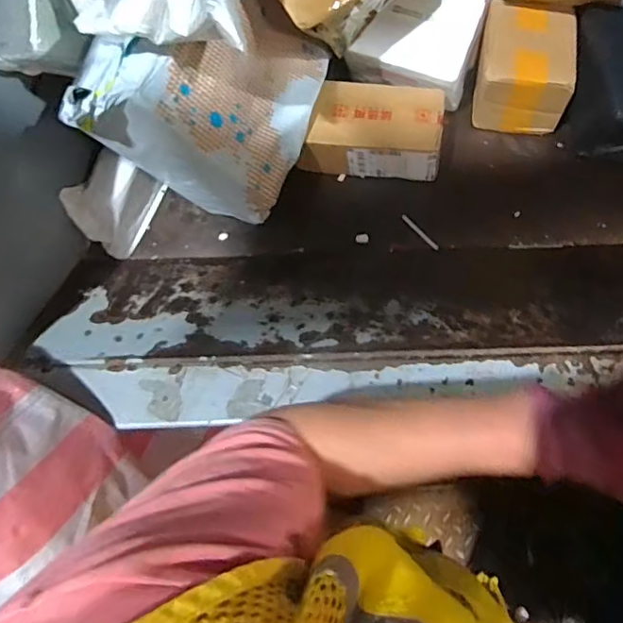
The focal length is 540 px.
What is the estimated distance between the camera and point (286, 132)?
0.666 m

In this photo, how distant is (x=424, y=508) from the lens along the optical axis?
1334mm

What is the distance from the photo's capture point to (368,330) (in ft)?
2.013

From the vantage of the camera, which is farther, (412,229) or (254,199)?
(412,229)

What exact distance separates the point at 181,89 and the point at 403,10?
0.365 m

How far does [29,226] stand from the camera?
76.9 centimetres

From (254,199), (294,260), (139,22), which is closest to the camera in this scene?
(139,22)

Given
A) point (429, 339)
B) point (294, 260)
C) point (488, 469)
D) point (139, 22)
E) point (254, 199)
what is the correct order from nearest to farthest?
point (488, 469)
point (139, 22)
point (429, 339)
point (254, 199)
point (294, 260)

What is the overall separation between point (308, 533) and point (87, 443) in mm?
315

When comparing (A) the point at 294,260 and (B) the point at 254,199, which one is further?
(A) the point at 294,260

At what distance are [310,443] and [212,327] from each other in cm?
28.4

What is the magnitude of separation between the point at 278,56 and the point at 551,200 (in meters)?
0.429

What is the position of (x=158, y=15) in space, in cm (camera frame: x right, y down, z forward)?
(-14.2, -27.4, 48.2)

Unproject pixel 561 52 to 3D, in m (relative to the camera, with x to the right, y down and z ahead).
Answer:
(0.344, -0.355, 0.653)

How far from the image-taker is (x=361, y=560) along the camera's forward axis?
12.79 inches

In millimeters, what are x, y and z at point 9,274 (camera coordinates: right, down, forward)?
(-390, -57, 777)

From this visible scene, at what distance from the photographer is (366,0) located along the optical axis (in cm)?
59.4

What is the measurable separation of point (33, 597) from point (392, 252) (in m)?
0.568

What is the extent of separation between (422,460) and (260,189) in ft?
1.283

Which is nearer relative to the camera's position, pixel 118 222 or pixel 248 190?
pixel 248 190

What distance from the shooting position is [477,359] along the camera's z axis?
573mm

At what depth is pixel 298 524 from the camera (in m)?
0.329

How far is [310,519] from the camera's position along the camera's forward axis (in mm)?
341
